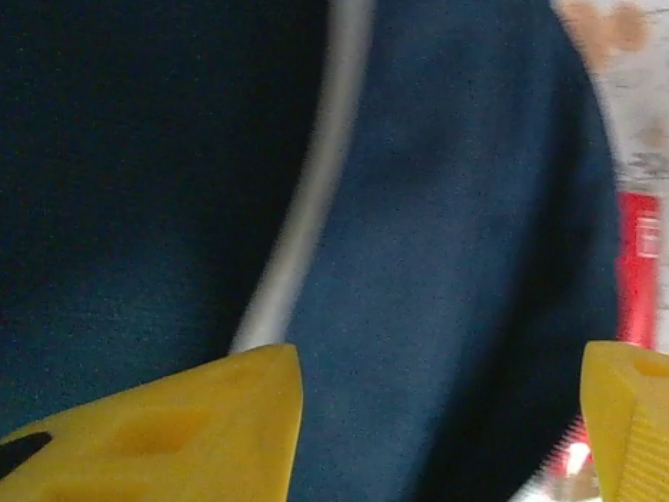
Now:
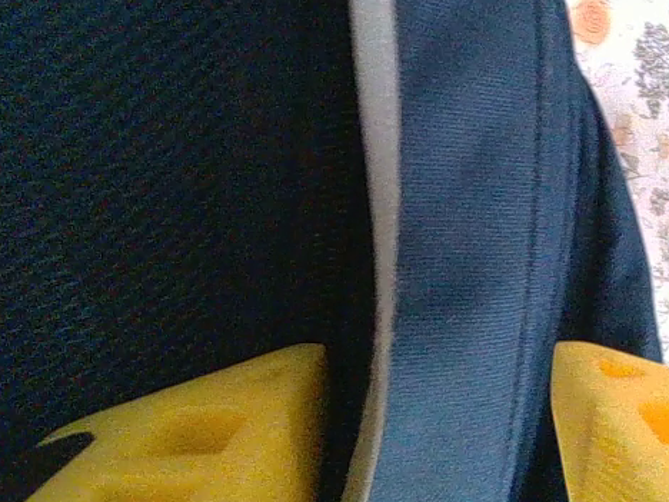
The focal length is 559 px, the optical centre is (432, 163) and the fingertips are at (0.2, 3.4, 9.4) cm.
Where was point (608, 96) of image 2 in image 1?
[639, 99]
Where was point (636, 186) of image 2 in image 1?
[667, 186]
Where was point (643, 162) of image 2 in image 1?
out of view
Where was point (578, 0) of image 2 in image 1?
[613, 11]
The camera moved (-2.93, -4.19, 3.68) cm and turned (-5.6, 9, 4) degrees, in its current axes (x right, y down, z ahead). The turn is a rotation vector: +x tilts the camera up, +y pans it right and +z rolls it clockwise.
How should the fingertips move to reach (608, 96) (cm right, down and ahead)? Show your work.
Same point in image 1: (639, 99)
Lens distortion: small
Without the rotation = (639, 99) rotated by (5.6, -9, -4) degrees = (540, 36)
Shift in x = 540 - 608 = -68 px
Pixels from centre = 540 - 432 = 108 px
Depth = (focal length · move right - pixels from centre · move ahead) / shift = (559 · (-2.93) - 108 · 3.68) / (-68) = (-1637.87 - 397.44) / (-68) = -2035.31 / (-68) = 29.9 cm
Right of the camera = (x - centre x) · depth / focal length = (608 - 432) · 29.9 / 559 = 9.4 cm
Down from the camera = (y - centre y) · depth / focal length = (96 - 163) · 29.9 / 559 = -3.6 cm
Offset = (right, down, depth) - fingertips = (9.4, -3.6, 29.9) - (0.2, 3.4, 9.4) = (9.2, -7.0, 20.5) cm
Would the fingertips close on that exact spot? no
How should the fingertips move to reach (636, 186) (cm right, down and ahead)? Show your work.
Same point in image 1: (667, 186)
Lens distortion: small
Without the rotation = (667, 186) rotated by (5.6, -9, -4) degrees = (569, 119)
Shift in x = 569 - 636 = -67 px
Pixels from centre = 569 - 432 = 137 px
Depth = (focal length · move right - pixels from centre · move ahead) / shift = (559 · (-2.93) - 137 · 3.68) / (-67) = (-1637.87 - 504.16) / (-67) = -2142.03 / (-67) = 32.0 cm
Right of the camera = (x - centre x) · depth / focal length = (636 - 432) · 32.0 / 559 = 11.7 cm
Down from the camera = (y - centre y) · depth / focal length = (186 - 163) · 32.0 / 559 = 1.3 cm
Offset = (right, down, depth) - fingertips = (11.7, 1.3, 32.0) - (0.2, 3.4, 9.4) = (11.5, -2.1, 22.6) cm
Would the fingertips close on that exact spot? no
